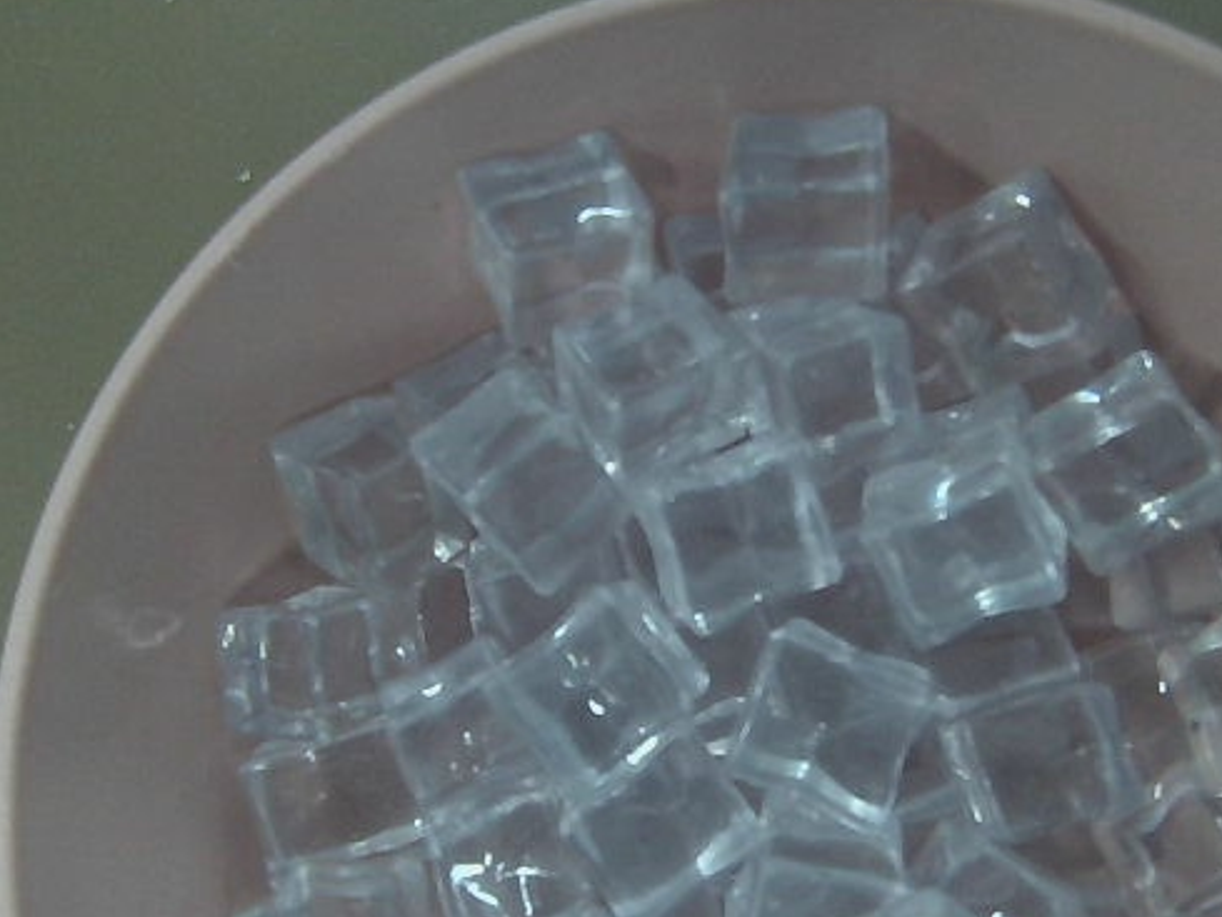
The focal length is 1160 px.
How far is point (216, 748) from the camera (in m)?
0.175
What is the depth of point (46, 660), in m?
0.146
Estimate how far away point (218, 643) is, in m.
0.175
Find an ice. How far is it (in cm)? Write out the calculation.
Position in the image: (805, 191)
Edges: (802, 115), (808, 292)
Size in the image = √((808 − 802)² + (292 − 115)²) = 177 px
Actual size ≈ 2.5 cm
Depth = focal length × actual size ÷ size in the image = 1160 × 2.5 ÷ 177 = 16.4 cm
